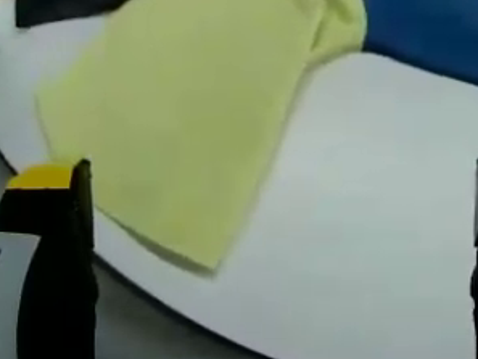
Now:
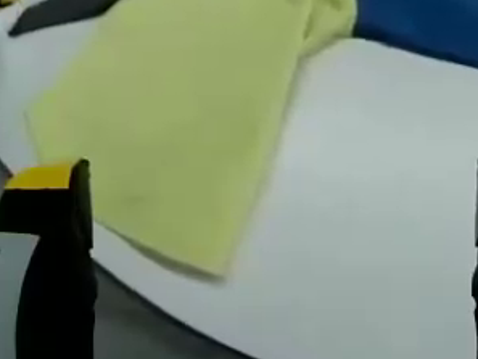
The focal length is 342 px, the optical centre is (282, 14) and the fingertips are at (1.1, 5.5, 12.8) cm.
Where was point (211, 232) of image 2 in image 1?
[211, 227]
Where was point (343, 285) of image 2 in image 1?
[337, 283]
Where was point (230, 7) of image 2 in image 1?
[242, 12]
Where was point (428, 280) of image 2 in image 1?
[425, 282]
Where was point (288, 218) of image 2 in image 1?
[287, 218]
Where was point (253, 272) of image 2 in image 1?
[249, 267]
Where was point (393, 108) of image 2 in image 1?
[398, 120]
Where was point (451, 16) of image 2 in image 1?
[457, 34]
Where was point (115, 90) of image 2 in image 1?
[122, 87]
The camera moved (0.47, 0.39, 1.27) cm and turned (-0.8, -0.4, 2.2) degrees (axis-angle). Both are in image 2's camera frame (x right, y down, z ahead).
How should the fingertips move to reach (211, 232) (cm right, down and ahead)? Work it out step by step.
Match in image 1: (211, 227)
Lens distortion: too large to triangulate
Depth by eye ≈ 18.8 cm
Right of the camera ≈ -4.6 cm
Down from the camera ≈ 14.3 cm
From the fingertips = (right, down, depth) − fingertips = (-4.6, 14.3, 18.8) − (1.1, 5.5, 12.8) = (-5.7, 8.8, 6.0) cm
Between the fingers? no
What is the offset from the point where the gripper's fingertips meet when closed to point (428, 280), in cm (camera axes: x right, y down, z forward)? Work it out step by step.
Match in image 1: (425, 282)
Lens distortion: too large to triangulate
Depth by eye ≈ 13.6 cm
Right of the camera ≈ 8.3 cm
Down from the camera ≈ 15.1 cm
From the fingertips = (right, down, depth) − fingertips = (8.3, 15.1, 13.6) − (1.1, 5.5, 12.8) = (7.2, 9.6, 0.8) cm
Between the fingers? no
